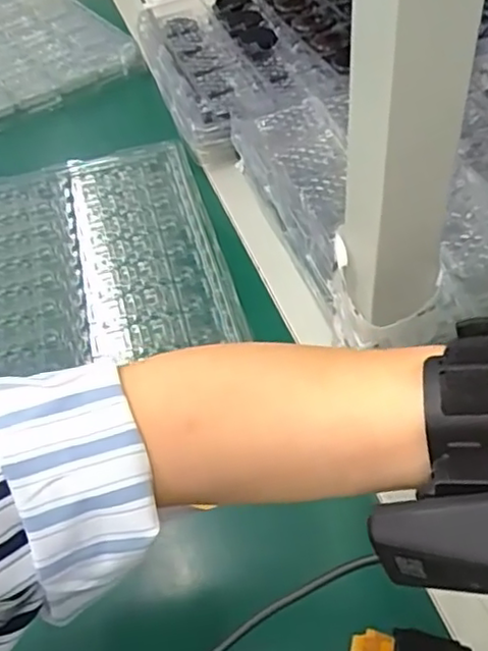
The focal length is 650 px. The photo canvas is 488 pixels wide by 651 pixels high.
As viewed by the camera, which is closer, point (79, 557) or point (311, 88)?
point (79, 557)

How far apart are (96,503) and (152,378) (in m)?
0.056

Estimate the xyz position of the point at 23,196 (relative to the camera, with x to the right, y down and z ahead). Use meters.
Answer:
(-0.231, -0.136, 0.676)

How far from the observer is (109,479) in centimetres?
25.5

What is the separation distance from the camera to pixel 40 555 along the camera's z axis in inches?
9.84

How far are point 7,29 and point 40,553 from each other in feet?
2.976

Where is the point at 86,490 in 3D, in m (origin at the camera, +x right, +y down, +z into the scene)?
(-0.061, 0.063, 0.251)

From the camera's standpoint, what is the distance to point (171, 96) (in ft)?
2.346

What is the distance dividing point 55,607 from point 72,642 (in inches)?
10.42

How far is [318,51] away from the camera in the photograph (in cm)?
72.1

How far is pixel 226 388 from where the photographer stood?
0.268m

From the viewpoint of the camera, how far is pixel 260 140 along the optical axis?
1.965ft

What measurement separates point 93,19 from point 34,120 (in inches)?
8.78

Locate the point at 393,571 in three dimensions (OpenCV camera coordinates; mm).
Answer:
(56, 91, 247)

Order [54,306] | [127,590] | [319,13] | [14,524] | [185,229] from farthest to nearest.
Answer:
[319,13]
[185,229]
[54,306]
[127,590]
[14,524]

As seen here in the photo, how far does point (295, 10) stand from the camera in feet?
2.597

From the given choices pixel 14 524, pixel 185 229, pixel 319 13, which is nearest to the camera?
pixel 14 524

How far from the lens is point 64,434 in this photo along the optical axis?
0.842 ft

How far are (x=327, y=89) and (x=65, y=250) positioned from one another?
1.026 feet

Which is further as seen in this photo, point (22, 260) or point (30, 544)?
point (22, 260)

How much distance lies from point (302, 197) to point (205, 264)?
11.0 centimetres

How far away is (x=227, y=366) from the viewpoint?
276mm

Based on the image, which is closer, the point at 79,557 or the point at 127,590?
the point at 79,557
